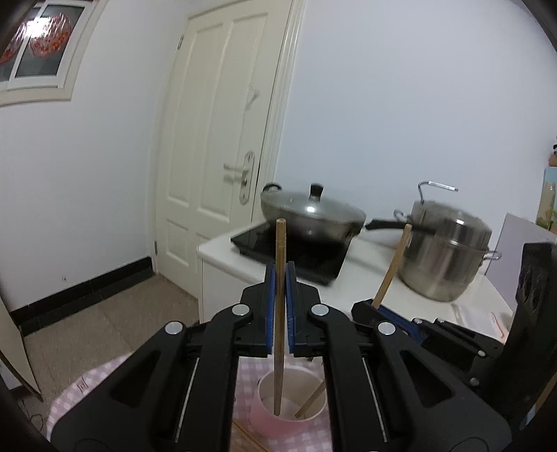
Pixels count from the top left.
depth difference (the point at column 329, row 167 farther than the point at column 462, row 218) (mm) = 454
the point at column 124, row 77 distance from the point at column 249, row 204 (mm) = 1190
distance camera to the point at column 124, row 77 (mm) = 880
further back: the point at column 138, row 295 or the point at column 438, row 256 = point at column 138, row 295
